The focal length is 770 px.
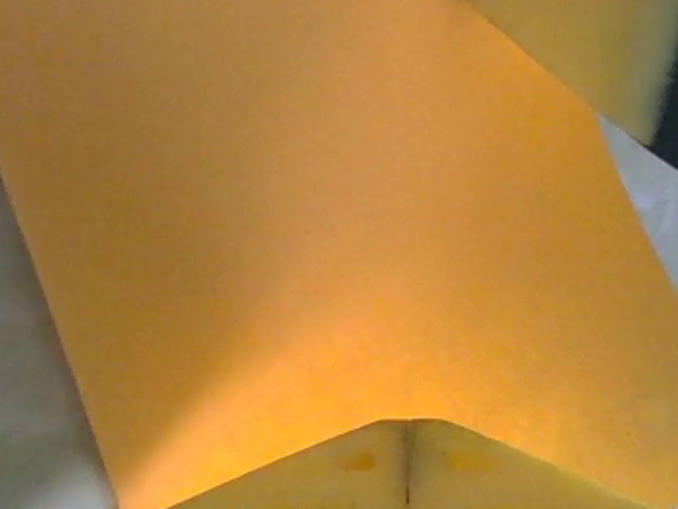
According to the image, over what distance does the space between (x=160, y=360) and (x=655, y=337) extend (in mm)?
156

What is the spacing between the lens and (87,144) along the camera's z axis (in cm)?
8.4

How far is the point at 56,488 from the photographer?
0.098 m

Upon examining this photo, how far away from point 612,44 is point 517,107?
0.044m

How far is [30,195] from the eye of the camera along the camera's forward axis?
8.2 centimetres

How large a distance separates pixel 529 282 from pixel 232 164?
0.262 feet

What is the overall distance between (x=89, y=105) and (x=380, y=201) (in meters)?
0.049

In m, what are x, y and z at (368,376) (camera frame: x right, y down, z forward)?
(0.005, 0.020, 0.131)

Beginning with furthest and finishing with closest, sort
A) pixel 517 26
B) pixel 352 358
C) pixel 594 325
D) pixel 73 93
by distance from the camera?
pixel 594 325 → pixel 352 358 → pixel 517 26 → pixel 73 93

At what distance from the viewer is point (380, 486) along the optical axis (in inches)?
2.99

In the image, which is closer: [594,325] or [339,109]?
[339,109]

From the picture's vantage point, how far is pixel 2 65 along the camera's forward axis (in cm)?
7.6

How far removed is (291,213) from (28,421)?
4.0cm

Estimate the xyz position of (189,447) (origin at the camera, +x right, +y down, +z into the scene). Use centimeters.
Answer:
(-2.0, 2.6, 10.9)

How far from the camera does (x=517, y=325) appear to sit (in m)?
0.158

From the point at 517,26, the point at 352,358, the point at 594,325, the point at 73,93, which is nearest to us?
the point at 73,93

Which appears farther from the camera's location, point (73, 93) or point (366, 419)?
point (366, 419)

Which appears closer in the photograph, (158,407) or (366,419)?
(158,407)

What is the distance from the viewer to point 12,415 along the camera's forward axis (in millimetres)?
90

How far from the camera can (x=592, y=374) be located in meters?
0.191

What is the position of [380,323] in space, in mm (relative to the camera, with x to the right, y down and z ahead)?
(7, 11, 128)

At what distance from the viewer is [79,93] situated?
8.2 cm

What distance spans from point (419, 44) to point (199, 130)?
3.8cm
